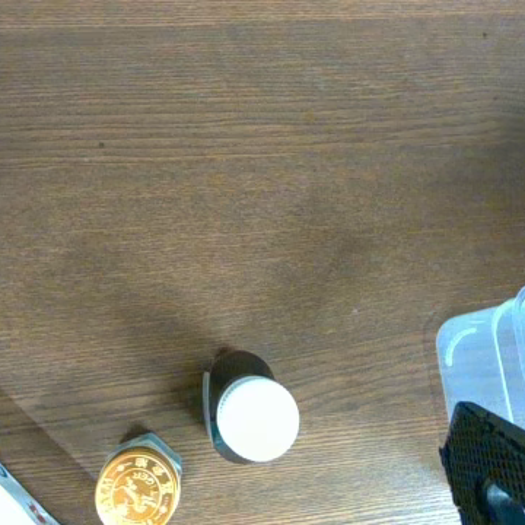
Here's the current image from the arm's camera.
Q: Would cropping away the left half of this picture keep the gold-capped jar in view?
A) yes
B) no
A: B) no
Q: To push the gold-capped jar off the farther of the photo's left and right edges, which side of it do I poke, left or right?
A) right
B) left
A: B) left
